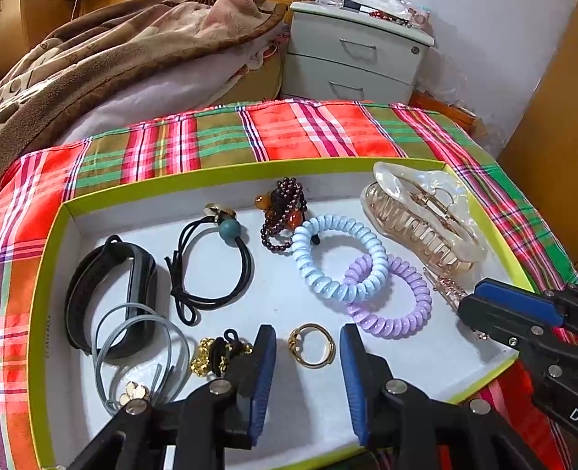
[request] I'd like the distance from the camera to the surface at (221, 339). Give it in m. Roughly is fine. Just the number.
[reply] 0.11
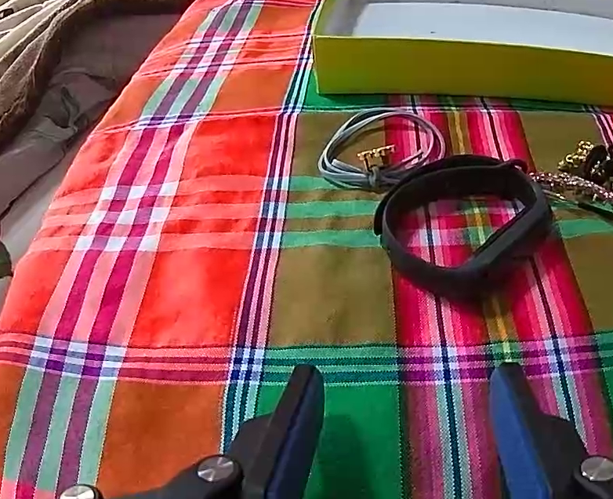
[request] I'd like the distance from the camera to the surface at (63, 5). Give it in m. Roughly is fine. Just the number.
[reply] 0.54
